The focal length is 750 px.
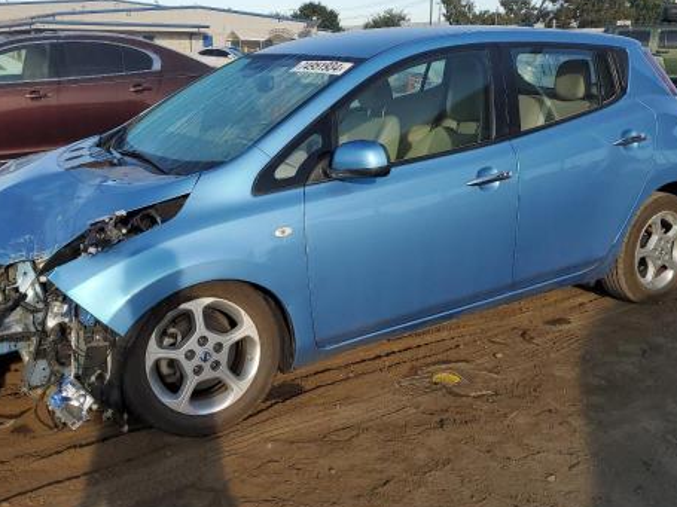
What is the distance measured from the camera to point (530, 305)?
16.1 feet

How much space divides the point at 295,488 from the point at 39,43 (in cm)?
668

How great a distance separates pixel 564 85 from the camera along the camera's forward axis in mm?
4280

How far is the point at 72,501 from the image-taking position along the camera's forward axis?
2890 millimetres

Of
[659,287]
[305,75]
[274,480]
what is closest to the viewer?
[274,480]

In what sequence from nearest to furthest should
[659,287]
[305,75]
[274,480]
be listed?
[274,480] → [305,75] → [659,287]

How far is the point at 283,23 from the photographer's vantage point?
190 feet

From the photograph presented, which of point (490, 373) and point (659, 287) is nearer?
point (490, 373)

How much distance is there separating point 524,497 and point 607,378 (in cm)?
122

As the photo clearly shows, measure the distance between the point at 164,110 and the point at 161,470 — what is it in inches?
84.0

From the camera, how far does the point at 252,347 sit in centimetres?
333

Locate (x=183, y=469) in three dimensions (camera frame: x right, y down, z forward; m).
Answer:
(-0.64, 0.89, 3.10)

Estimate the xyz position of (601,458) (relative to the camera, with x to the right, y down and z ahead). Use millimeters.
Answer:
(1102, 860, 3181)

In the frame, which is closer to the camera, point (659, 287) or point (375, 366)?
point (375, 366)

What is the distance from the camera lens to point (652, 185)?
4504 mm

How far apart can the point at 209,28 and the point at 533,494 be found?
50.3 metres

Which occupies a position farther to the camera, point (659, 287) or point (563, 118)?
point (659, 287)

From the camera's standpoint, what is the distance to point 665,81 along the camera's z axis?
15.7 ft

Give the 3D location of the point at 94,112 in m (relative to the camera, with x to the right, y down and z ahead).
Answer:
(-2.65, -1.53, 8.03)

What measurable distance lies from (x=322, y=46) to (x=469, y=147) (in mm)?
1004

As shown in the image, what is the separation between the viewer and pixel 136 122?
4.39 m

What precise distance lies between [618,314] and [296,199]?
2.51 m

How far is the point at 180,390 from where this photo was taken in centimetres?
323
